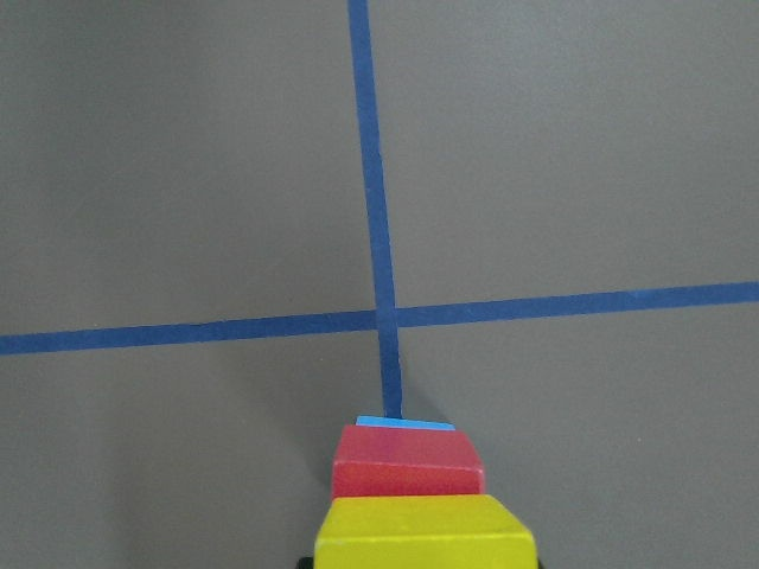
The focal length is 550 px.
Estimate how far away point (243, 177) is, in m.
0.279
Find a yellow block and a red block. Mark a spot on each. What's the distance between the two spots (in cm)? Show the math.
Yellow block: at (388, 532), depth ≈ 15.2 cm
Red block: at (381, 461), depth ≈ 19.4 cm
Difference in the image plane ≈ 0.7 cm
Depth difference = 19.4 − 15.2 = 4.2 cm
Straight-line distance = √(difference in the image plane² + depth difference²) = √(0.7² + 4.2²) = 4.3 cm
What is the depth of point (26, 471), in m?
0.282
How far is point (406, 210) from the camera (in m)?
0.276
